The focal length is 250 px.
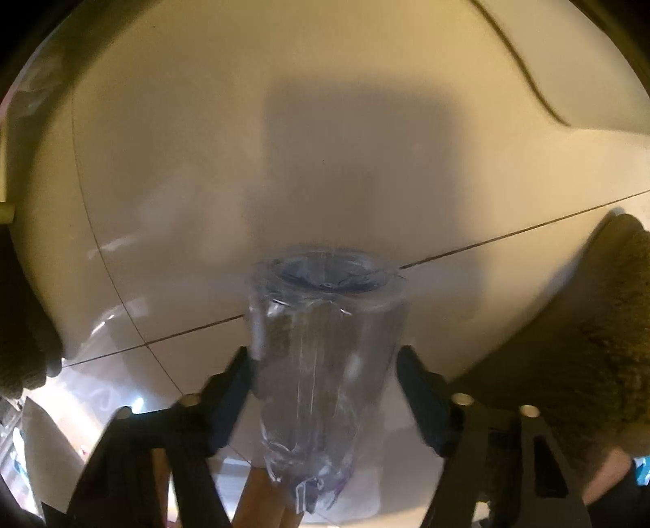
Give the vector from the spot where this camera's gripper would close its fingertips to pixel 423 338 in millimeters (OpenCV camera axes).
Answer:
(56, -5, 9)

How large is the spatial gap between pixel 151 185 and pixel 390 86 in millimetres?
126

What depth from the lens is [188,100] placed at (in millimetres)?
82

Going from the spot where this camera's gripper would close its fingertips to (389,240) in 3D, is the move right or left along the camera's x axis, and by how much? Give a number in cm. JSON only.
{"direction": "right", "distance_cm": 2.8}

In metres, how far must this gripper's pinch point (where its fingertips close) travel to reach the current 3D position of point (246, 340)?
0.050

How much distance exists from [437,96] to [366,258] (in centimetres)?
8.8

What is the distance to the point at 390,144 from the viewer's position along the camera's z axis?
0.311ft

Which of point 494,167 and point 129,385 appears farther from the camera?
point 129,385

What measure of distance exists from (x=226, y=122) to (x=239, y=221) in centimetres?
4.9

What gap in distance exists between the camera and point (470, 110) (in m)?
0.084

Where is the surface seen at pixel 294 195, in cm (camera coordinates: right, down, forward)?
(-1.4, -4.0, 10.5)

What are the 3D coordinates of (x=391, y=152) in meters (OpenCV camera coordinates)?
(0.028, -0.058, 0.097)

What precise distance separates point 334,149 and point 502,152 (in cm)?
8.8

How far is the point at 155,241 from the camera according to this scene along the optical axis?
0.112m

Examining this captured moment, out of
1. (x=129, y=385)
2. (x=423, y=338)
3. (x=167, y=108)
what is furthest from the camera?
(x=129, y=385)

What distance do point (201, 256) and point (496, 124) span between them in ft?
0.550

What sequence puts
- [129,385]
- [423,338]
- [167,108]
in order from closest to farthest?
1. [167,108]
2. [423,338]
3. [129,385]

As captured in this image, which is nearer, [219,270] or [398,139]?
[398,139]

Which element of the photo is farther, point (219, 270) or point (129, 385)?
point (129, 385)

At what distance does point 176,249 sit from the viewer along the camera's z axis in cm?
11.5

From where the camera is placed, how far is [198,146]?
93 millimetres

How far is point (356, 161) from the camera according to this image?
0.324ft

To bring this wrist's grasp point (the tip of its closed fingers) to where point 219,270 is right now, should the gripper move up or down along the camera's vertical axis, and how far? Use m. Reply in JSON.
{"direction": "up", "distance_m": 0.044}

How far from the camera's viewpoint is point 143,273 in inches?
4.71

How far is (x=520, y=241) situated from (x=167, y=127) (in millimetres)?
201

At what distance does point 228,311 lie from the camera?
131 mm

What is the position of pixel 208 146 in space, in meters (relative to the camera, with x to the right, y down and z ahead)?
(-0.055, -0.064, 0.094)
